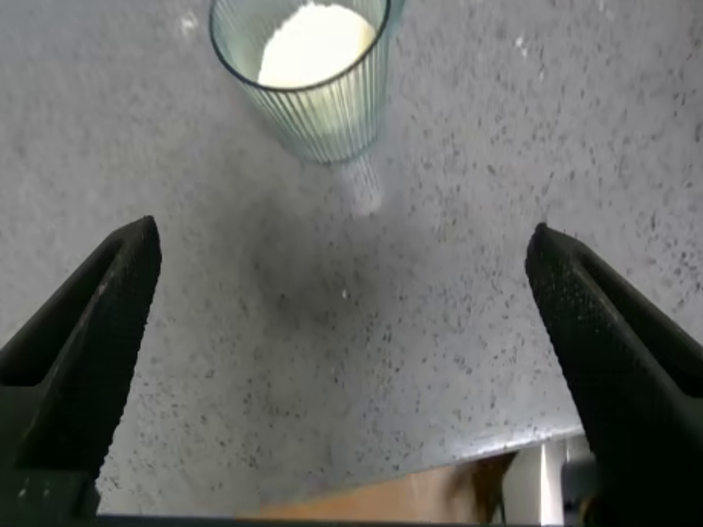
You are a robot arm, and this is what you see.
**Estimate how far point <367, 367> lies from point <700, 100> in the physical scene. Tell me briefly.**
Just about 0.244 m.

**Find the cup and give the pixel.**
<307, 69>

